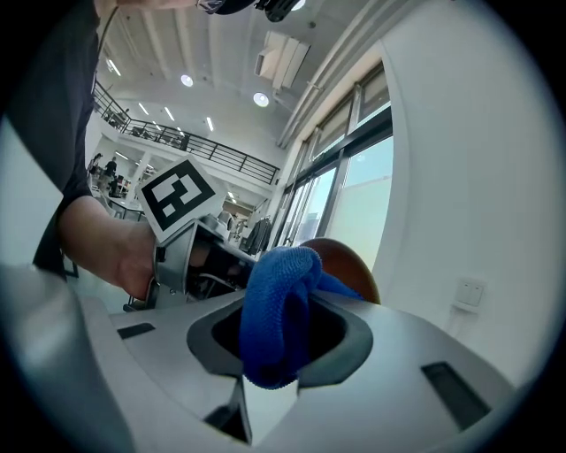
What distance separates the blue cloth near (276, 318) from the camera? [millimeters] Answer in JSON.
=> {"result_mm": 60}
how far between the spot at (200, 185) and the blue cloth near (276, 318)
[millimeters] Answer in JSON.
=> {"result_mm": 113}
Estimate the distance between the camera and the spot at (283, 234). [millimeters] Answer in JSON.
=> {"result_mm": 2845}
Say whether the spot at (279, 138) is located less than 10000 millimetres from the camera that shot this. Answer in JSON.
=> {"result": true}
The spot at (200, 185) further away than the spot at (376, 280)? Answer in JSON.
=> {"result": false}
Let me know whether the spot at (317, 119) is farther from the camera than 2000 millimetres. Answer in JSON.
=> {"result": true}
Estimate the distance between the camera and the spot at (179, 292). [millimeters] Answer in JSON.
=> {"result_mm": 91}
